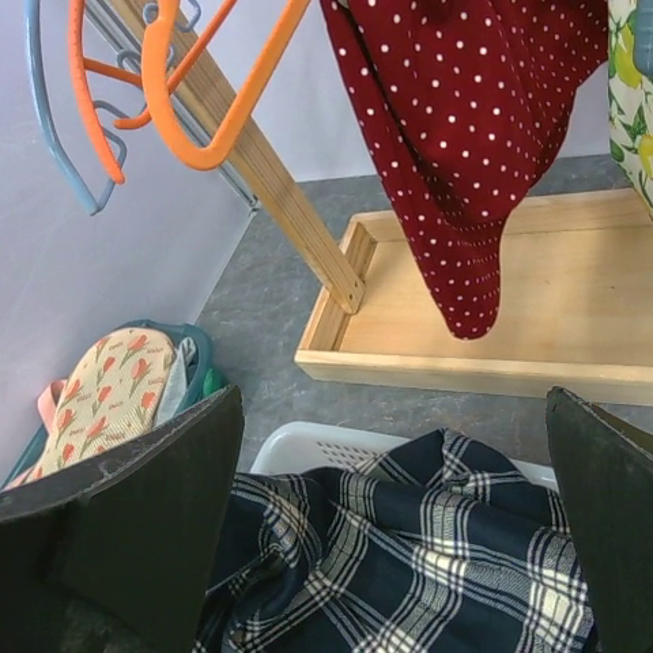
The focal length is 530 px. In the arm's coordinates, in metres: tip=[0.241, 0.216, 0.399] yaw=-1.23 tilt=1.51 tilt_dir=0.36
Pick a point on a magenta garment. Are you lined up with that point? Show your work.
Magenta garment: at (461, 87)
Where the gripper would land if it went straight down: (544, 562)
Offset right in the picture ≈ 0.030 m (as if seen from straight overhead; perspective puts the point's pixel left of the landing spot)
Offset up in the picture ≈ 0.168 m
Picture right, in the arm's axes = (cos(yaw), sin(yaw)) = (cos(-1.23), sin(-1.23)) = (0.334, -0.942)
Picture up, in the arm's axes = (-sin(yaw), cos(yaw)) = (0.942, 0.334)
Move = offset right × picture right + offset up × picture up = 0.030 × (0.334, -0.942) + 0.168 × (0.942, 0.334) = (0.168, 0.028) m
New position = tip + move = (0.241, 0.216) + (0.168, 0.028) = (0.409, 0.244) m
Length of the move = √(0.168² + 0.028²) = 0.170 m
Lined up (within 0.02 m)? 0.170 ≥ 0.02, so no
